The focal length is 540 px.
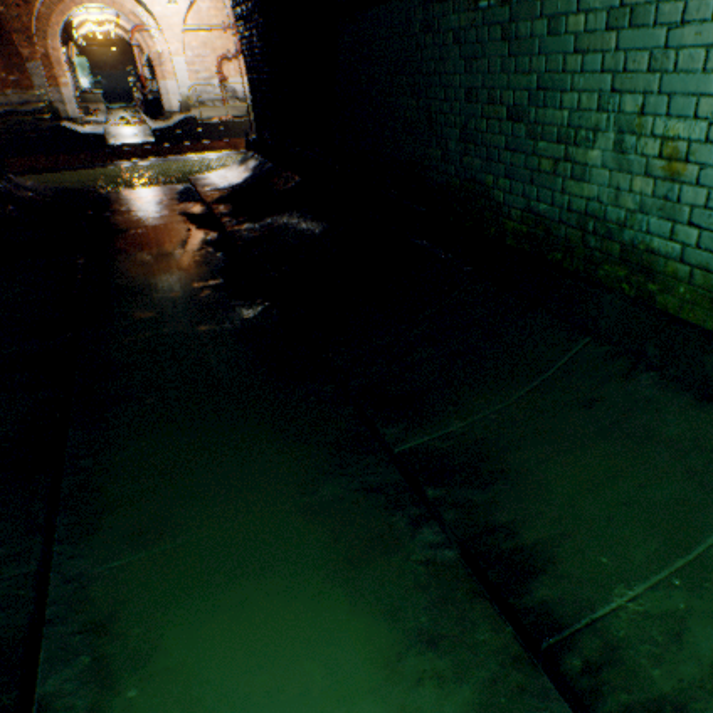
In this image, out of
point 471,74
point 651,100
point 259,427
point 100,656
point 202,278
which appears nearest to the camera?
point 100,656

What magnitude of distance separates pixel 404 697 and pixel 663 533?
1.20 meters

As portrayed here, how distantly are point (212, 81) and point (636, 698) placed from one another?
26.4 meters

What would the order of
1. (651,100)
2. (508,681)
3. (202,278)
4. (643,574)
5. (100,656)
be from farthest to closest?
(202,278), (651,100), (100,656), (643,574), (508,681)

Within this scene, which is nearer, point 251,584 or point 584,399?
point 251,584

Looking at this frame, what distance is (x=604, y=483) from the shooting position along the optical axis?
2335mm

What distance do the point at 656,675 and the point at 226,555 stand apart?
179cm

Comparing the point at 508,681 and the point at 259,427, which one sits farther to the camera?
the point at 259,427

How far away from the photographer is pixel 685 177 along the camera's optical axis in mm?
2437

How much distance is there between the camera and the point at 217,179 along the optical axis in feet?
35.0

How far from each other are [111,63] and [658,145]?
54.9 metres

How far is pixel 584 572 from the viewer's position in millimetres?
1994

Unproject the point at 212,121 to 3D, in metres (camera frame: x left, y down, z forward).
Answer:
(5.53, -9.20, 22.53)

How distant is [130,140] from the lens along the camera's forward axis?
22.1 m

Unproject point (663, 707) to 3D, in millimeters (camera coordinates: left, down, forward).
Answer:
(-958, 1096, 1533)

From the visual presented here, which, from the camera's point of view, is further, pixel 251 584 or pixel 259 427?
pixel 259 427

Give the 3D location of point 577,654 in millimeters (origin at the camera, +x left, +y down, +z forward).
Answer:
(-760, 1026, 1725)

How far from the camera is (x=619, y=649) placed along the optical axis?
5.61 ft

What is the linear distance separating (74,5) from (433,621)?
2590 cm

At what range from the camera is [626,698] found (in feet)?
5.17

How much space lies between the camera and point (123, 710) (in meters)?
1.91

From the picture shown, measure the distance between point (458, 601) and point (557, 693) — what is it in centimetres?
49

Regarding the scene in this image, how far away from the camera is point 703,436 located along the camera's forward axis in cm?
225
